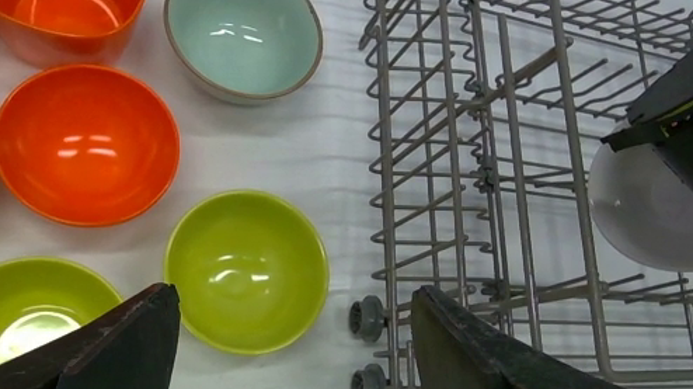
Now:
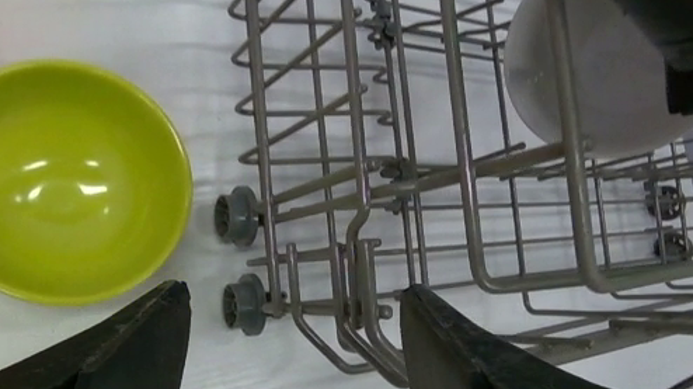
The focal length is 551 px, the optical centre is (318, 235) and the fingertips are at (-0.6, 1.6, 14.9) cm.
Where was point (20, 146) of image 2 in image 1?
[218, 245]
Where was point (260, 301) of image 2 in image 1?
[382, 385]
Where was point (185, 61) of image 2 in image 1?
[333, 200]
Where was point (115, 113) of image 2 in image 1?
[283, 230]
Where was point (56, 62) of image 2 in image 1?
[249, 191]
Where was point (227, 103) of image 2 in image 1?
[363, 232]
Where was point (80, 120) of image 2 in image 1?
[257, 230]
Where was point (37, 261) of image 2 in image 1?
[219, 324]
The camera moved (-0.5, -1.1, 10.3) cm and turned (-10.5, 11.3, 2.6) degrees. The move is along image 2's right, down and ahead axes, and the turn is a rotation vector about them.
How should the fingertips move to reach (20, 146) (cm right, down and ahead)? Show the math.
Same point in image 1: (218, 245)
Lens distortion: small
Without the rotation = (218, 245) rotated by (10.5, -11.3, -2.6) degrees = (96, 148)
Disparity in x = 96 - 20 = 76 px
Pixels from centre = 96 - 318 = -222 px
Depth = (focal length · move right - pixels from centre · move ahead) / disparity = (551 · (-0.5) - (-222) · 10.3) / 76 = (-275.5 - (-2286.6)) / 76 = 2011.1 / 76 = 26.5 cm
Right of the camera = (x - centre x) · depth / focal length = (20 - 318) · 26.5 / 551 = -14.3 cm
Down from the camera = (y - centre y) · depth / focal length = (146 - 235) · 26.5 / 551 = -4.3 cm
Offset = (right, down, depth) - fingertips = (-14.3, -4.3, 26.5) - (-0.6, 1.6, 14.9) = (-13.7, -5.9, 11.6) cm
Between the fingers? no
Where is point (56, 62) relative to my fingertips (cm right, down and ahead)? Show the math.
Same point in image 1: (249, 191)
Lens distortion: small
Without the rotation = (249, 191) rotated by (10.5, -11.3, -2.6) degrees = (125, 88)
Disparity in x = 125 - 56 = 69 px
Pixels from centre = 125 - 318 = -193 px
Depth = (focal length · move right - pixels from centre · move ahead) / disparity = (551 · (-0.5) - (-193) · 10.3) / 69 = (-275.5 - (-1987.9)) / 69 = 1712.4 / 69 = 24.8 cm
Right of the camera ≈ -11.9 cm
Down from the camera ≈ -7.9 cm
Offset = (right, down, depth) - fingertips = (-11.9, -7.9, 24.8) - (-0.6, 1.6, 14.9) = (-11.3, -9.5, 9.9) cm
Between the fingers? no
